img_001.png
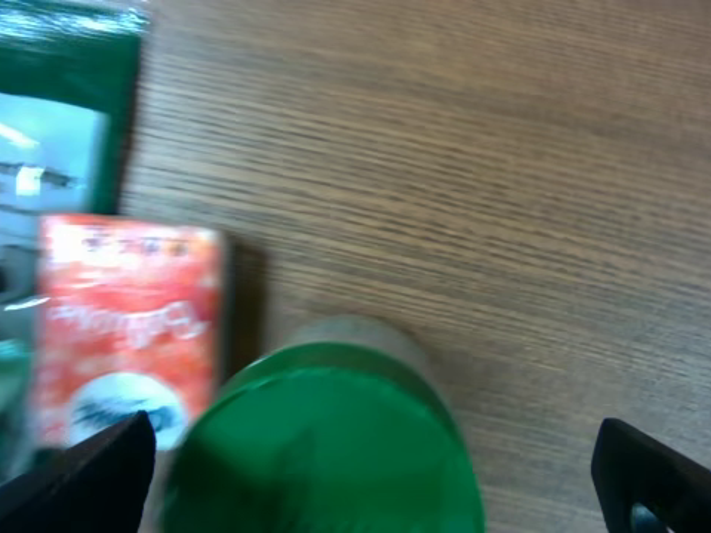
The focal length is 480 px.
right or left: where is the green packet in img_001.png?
Left

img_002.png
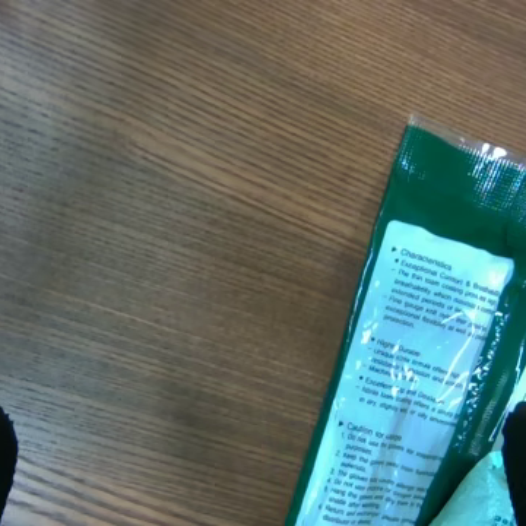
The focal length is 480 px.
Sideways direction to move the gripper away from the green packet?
Left

